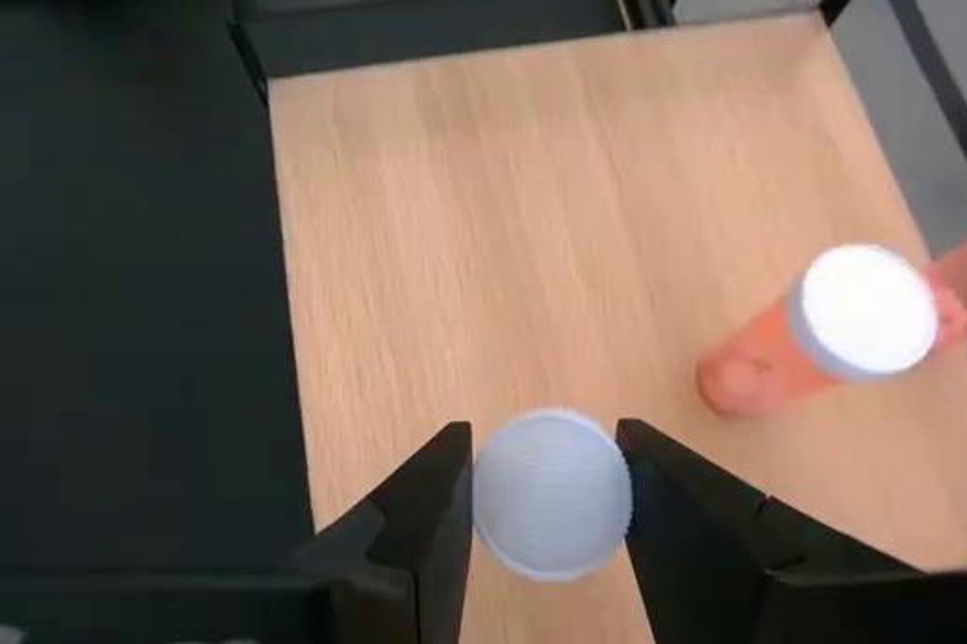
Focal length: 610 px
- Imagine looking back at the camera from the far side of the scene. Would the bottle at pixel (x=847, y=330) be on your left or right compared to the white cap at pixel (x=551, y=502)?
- Left
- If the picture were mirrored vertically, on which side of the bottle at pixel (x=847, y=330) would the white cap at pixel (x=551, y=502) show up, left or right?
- Left
